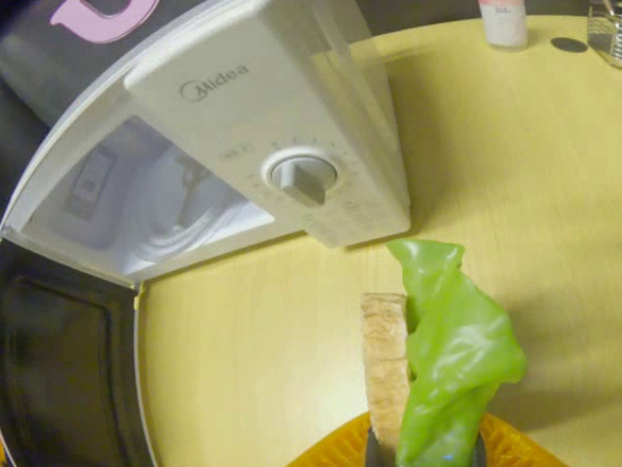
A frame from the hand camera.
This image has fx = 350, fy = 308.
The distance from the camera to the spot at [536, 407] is 17cm.
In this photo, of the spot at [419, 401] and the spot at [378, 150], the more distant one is the spot at [378, 150].
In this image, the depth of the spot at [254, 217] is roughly 33cm.
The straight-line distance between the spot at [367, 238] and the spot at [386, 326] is 17cm.
